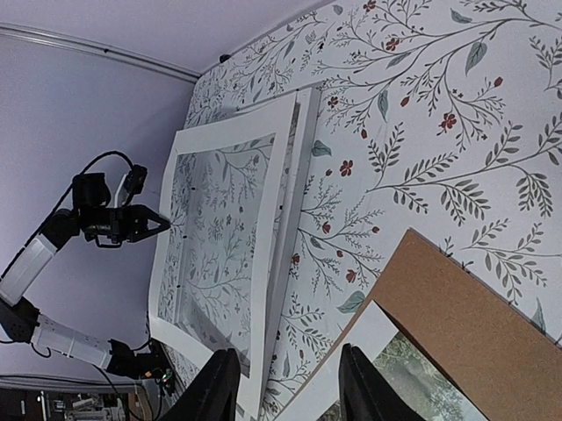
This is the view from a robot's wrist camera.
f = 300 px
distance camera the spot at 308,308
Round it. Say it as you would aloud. twenty-nine centimetres
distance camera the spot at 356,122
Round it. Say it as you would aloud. twenty-seven centimetres
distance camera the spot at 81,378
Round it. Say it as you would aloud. seventy-two centimetres
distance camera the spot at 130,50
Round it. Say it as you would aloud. sixty-six centimetres
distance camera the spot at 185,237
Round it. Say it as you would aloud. fifty-seven centimetres
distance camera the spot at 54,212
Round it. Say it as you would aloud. forty-eight centimetres
